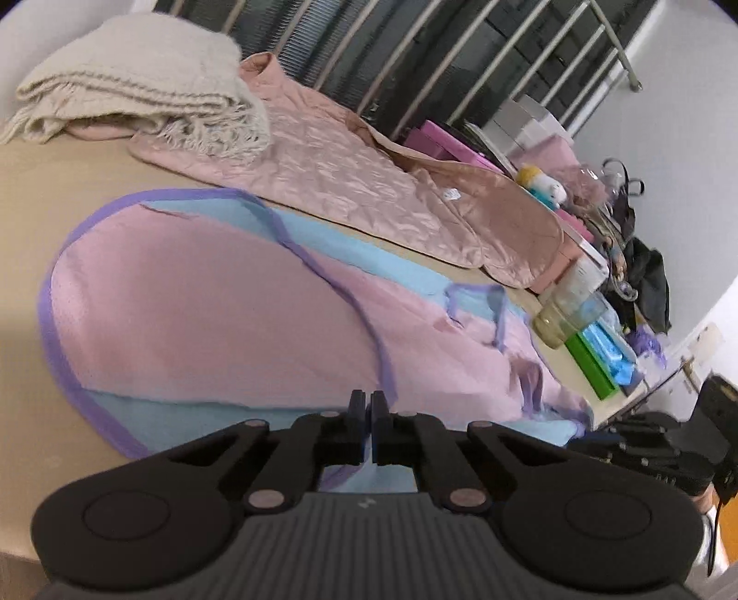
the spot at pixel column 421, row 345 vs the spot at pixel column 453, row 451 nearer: the spot at pixel column 453, row 451
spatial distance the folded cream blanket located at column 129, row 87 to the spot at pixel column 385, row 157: 57.4cm
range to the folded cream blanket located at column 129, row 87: 24.0cm
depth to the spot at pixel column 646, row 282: 75.7cm
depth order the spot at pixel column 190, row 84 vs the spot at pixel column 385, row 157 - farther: the spot at pixel column 385, row 157
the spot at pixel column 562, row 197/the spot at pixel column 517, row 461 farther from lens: the spot at pixel column 562, row 197
